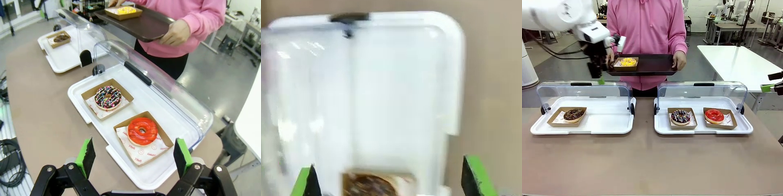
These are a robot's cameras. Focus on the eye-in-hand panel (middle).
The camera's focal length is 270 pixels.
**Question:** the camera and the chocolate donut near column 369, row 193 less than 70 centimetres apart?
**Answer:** Yes.

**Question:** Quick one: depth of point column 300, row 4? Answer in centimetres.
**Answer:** 38.8 centimetres.

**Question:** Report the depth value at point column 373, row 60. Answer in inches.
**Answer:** 15.4 inches.

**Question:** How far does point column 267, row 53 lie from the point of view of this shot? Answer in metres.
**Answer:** 0.400 metres.

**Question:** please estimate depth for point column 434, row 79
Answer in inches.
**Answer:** 15.3 inches.

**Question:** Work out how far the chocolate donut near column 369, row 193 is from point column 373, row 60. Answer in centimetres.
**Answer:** 22.2 centimetres.

